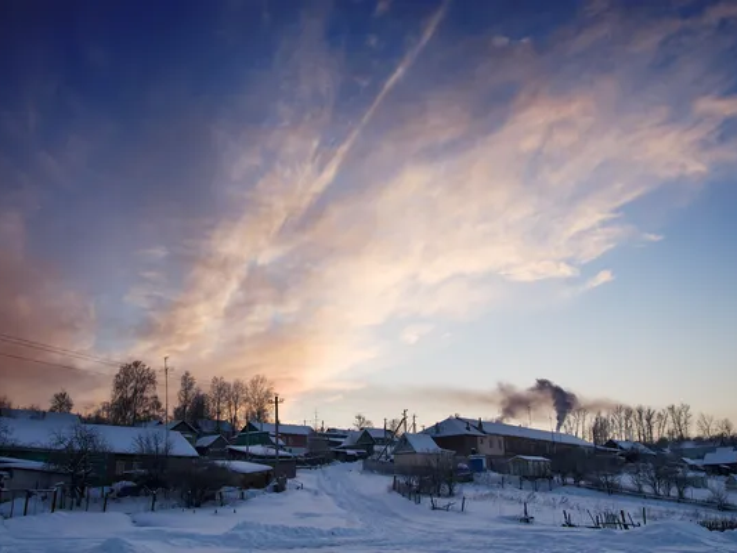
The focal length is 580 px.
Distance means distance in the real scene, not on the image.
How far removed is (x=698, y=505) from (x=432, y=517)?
30646 millimetres

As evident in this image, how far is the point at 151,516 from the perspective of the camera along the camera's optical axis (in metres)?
32.0

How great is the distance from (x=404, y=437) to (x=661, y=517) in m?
42.5

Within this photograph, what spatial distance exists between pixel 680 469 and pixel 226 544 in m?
64.2

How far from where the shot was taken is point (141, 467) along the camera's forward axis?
4784 cm

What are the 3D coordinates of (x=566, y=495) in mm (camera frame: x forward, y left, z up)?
(55904, -18986, -21108)

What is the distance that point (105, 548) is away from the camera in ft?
60.8

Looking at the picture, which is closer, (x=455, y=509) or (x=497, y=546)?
(x=497, y=546)

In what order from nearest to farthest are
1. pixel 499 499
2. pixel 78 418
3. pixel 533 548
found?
pixel 533 548, pixel 499 499, pixel 78 418

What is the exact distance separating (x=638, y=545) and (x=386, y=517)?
1638cm

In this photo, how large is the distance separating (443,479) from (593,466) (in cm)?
3027

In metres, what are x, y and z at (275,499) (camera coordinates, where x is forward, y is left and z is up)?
(43.34, 6.98, -16.83)

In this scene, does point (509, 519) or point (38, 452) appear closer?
point (509, 519)

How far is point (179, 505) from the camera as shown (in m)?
38.2

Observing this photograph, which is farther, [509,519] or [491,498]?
[491,498]

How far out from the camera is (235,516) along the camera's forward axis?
3357cm

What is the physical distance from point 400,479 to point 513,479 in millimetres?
17858

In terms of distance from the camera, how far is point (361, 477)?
62.6 meters

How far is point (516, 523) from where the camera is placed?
3211 centimetres

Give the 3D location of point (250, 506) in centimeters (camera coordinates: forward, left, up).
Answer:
(3929, 803, -1574)

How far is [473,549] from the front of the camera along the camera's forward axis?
22728 millimetres

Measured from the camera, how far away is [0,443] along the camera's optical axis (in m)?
46.7

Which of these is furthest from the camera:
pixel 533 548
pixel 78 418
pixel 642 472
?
pixel 642 472
